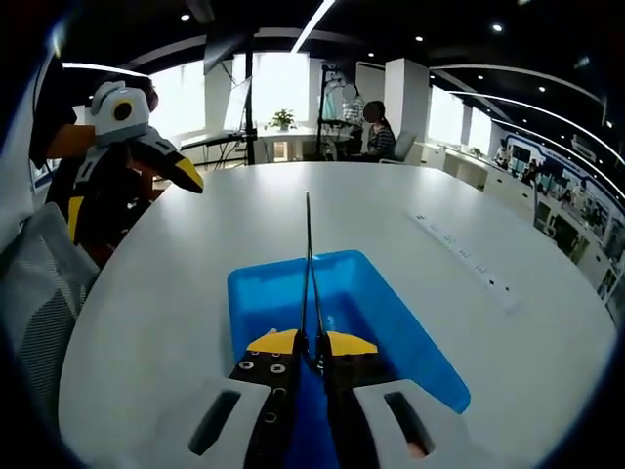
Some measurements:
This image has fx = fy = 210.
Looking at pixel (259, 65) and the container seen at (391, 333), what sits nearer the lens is the container seen at (391, 333).
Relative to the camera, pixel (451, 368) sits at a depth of 3.4 in.
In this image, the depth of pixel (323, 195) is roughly 17.6 in.
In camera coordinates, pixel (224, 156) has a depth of 144.5 in.
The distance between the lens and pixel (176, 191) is 18.7 in.
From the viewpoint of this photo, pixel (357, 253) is 7.4 in away.
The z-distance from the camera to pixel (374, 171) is 26.8 in.
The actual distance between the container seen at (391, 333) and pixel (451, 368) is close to 2.5 in.
